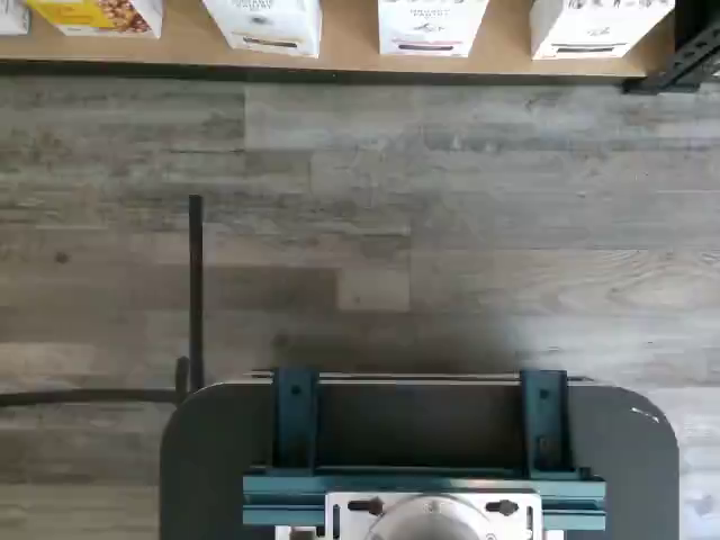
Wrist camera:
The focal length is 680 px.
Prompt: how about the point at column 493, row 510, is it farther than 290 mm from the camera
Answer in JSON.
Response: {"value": true}

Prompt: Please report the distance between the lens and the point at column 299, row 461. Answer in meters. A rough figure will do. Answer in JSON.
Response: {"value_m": 0.63}

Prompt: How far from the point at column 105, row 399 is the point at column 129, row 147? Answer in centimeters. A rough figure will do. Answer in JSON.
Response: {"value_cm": 37}

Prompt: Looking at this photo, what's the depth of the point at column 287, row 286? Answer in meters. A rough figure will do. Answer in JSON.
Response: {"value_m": 0.99}

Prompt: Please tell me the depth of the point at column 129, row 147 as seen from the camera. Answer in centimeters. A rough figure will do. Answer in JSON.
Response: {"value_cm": 100}

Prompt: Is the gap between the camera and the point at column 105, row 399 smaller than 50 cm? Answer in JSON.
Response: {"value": false}

